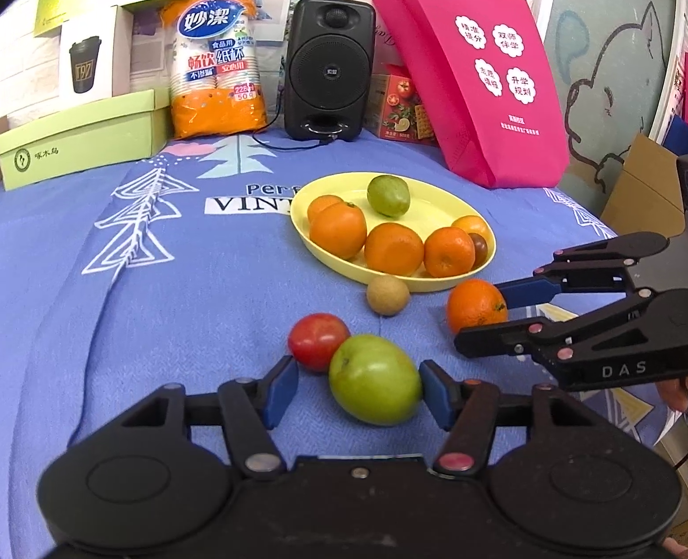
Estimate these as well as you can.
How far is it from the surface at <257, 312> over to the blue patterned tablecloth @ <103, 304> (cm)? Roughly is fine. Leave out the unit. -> 11
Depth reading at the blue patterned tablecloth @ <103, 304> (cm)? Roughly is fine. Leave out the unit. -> 17
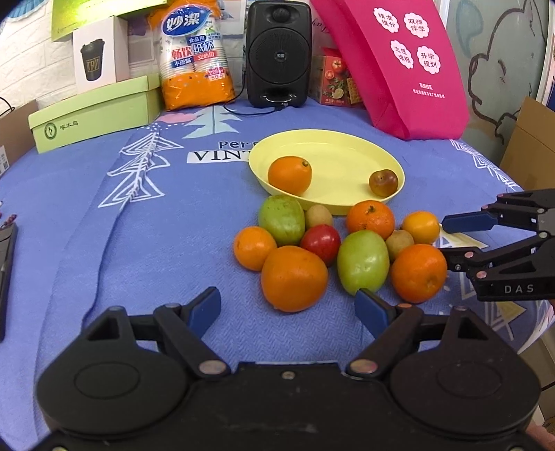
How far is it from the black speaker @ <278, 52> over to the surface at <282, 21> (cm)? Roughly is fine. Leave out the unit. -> 7
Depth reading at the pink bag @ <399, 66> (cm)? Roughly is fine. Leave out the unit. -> 40
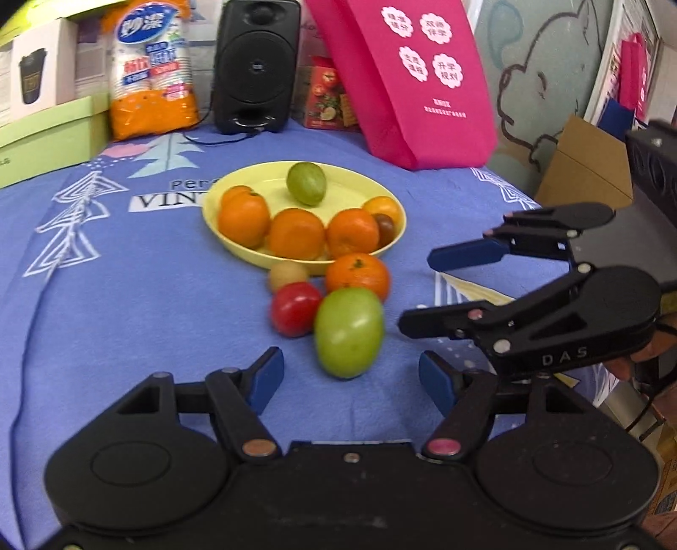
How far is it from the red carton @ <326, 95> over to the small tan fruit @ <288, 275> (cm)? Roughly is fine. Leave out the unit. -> 41
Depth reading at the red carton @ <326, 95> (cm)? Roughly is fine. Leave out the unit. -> 46
